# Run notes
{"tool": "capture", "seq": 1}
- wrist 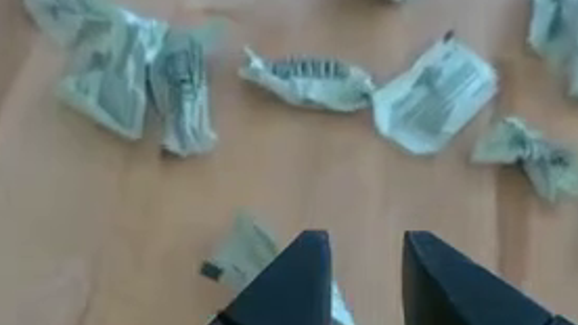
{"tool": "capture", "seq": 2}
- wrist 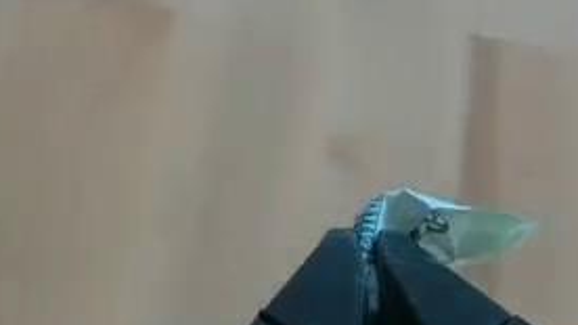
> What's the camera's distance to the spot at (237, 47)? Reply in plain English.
Close to 20.0 centimeters.
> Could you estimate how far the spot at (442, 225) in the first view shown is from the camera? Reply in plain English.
The camera is 24.2 centimeters from the spot at (442, 225) in the first view shown.
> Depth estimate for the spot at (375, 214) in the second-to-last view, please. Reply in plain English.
Maybe 23.9 centimeters.
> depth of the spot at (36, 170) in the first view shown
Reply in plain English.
Maybe 22.5 centimeters.
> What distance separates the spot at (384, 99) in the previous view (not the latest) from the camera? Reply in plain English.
Roughly 26.0 centimeters from the viewpoint.
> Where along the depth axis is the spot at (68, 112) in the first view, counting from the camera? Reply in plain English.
The camera is 23.8 centimeters from the spot at (68, 112) in the first view.
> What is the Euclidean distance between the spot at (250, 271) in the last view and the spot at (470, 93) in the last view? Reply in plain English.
Roughly 8.5 centimeters.
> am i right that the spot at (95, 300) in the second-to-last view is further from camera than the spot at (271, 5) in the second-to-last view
no
